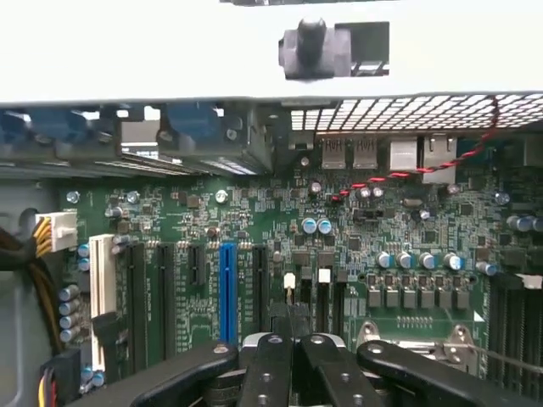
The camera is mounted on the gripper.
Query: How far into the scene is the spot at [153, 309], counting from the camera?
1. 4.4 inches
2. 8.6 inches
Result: 2. 8.6 inches
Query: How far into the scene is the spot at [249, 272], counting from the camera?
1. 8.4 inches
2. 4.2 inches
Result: 1. 8.4 inches
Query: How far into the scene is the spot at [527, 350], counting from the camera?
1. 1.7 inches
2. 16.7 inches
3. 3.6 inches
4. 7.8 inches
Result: 4. 7.8 inches
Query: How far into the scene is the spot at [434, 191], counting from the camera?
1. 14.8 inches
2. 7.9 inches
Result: 2. 7.9 inches
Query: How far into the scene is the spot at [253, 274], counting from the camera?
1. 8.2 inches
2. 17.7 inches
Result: 1. 8.2 inches
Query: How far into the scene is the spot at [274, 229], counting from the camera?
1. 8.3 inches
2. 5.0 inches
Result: 1. 8.3 inches
